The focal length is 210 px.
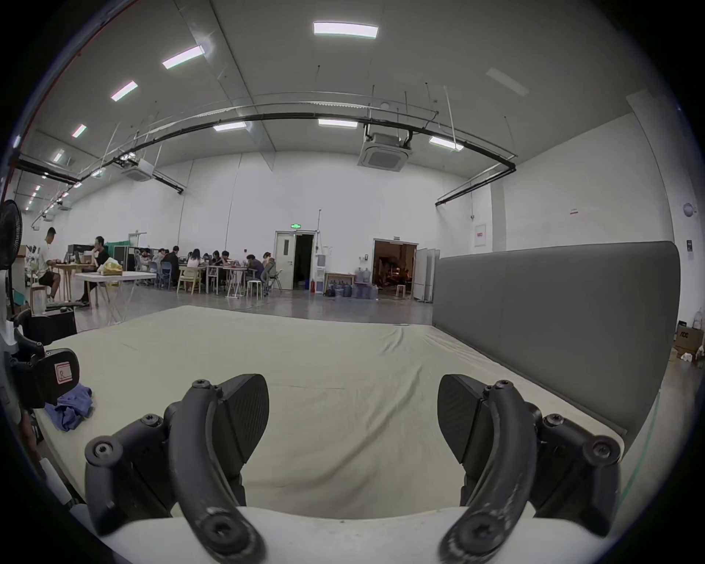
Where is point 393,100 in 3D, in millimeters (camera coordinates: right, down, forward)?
(1053, -4736, 4023)

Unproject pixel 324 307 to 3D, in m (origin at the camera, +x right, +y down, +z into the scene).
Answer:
(-0.762, 0.654, 5.500)

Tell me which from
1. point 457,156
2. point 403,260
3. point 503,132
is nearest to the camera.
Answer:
point 503,132

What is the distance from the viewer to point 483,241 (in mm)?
6410

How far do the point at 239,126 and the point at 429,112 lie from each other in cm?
567.5

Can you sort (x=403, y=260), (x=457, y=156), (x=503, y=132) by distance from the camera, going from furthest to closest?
(x=403, y=260), (x=457, y=156), (x=503, y=132)

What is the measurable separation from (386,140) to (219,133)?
5.847 meters

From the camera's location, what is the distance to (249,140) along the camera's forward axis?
5812mm

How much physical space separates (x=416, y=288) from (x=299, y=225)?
483.3cm

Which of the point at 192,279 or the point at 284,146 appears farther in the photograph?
the point at 284,146

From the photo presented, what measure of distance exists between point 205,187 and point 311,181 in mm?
4489

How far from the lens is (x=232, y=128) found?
4.844 meters

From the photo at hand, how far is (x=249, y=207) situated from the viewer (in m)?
6.884

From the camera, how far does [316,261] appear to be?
7.450 metres

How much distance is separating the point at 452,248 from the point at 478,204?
197.5cm

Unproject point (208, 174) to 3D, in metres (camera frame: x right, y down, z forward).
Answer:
(-5.916, -4.401, 6.466)

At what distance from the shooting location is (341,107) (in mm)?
4470

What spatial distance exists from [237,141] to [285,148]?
1.909 meters

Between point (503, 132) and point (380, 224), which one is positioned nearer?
point (503, 132)

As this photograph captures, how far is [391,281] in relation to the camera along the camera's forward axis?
27.448 feet

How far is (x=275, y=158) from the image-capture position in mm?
6796

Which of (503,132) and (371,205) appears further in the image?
(371,205)

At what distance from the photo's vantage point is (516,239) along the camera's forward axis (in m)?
5.357
